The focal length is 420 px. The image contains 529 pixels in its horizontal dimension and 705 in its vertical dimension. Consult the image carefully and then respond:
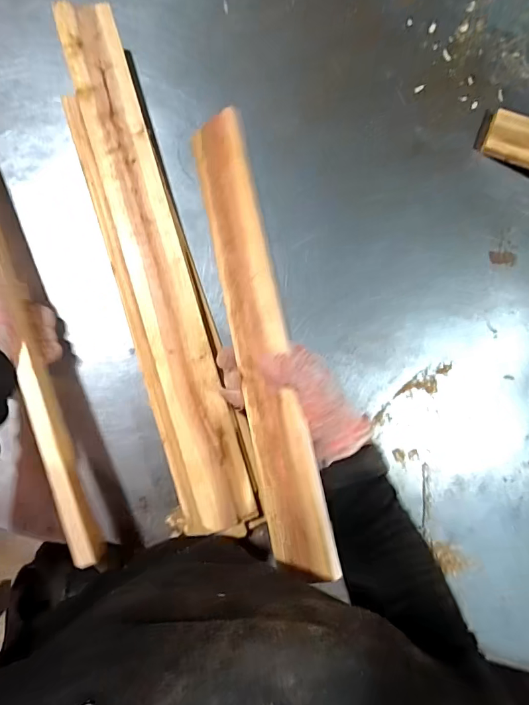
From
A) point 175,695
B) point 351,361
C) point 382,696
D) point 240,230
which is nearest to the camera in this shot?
point 175,695

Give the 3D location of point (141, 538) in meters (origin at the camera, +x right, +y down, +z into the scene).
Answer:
(-0.143, 0.217, 0.487)

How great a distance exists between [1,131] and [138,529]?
0.481 metres

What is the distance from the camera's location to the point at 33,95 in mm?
485

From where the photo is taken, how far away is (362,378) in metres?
0.532

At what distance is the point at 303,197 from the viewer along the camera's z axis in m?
0.541

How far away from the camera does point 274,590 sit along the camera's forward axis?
24.0 centimetres

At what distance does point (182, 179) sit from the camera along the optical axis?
0.508 meters

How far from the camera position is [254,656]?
173mm

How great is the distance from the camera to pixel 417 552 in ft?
1.209

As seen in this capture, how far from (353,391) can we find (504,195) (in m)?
0.345

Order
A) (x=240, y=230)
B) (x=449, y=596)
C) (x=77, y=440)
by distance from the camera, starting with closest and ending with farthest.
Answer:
(x=449, y=596), (x=240, y=230), (x=77, y=440)

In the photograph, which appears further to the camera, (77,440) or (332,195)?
(332,195)

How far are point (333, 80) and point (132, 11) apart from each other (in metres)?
0.257

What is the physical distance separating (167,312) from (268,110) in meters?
0.304

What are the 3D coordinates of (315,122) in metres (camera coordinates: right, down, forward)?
(0.067, -0.302, 0.548)

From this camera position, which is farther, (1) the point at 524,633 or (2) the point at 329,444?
(1) the point at 524,633

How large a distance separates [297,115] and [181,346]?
0.344m

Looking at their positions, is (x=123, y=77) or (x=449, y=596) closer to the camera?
(x=449, y=596)

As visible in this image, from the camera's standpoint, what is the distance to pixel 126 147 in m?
0.438

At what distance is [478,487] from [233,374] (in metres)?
0.381

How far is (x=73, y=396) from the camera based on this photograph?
48.3cm

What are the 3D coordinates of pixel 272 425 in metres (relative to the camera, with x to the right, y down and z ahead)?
(0.007, 0.069, 0.399)
